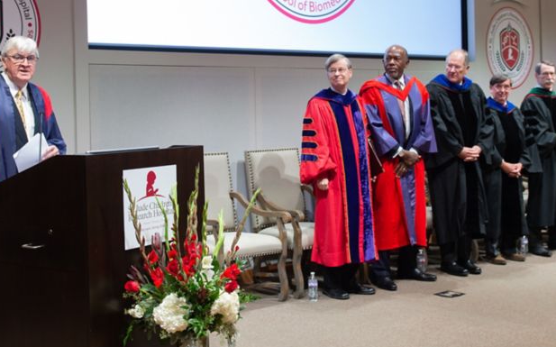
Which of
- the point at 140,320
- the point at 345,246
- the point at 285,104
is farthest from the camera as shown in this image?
the point at 285,104

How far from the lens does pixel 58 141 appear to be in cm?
403

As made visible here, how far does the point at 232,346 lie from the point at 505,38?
582cm

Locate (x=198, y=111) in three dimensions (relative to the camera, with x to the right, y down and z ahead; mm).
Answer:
(-580, -455, 5819)

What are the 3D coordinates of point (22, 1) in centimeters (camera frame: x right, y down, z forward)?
(-156, -105, 484)

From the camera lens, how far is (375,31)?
687 cm

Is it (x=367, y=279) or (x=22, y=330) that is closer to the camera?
(x=22, y=330)

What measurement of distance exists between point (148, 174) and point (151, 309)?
59 cm

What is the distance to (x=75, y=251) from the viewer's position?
9.96ft

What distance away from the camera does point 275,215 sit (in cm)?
524

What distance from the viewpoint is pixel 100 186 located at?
3043 millimetres

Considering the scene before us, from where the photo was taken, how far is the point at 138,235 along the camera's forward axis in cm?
299

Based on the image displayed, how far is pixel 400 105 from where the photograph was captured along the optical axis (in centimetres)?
559

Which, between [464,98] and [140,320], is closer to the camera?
[140,320]

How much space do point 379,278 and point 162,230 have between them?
2550 millimetres

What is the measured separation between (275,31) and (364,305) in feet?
7.62

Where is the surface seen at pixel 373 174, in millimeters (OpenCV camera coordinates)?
(661, 6, 5537)

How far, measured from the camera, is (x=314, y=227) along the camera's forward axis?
5.57 metres

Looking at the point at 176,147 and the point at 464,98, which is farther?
the point at 464,98

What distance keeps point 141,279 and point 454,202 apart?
3.34 metres

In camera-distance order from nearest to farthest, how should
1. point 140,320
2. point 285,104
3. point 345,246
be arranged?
point 140,320, point 345,246, point 285,104

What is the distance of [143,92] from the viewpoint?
18.1 ft

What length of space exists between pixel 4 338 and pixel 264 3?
11.8ft
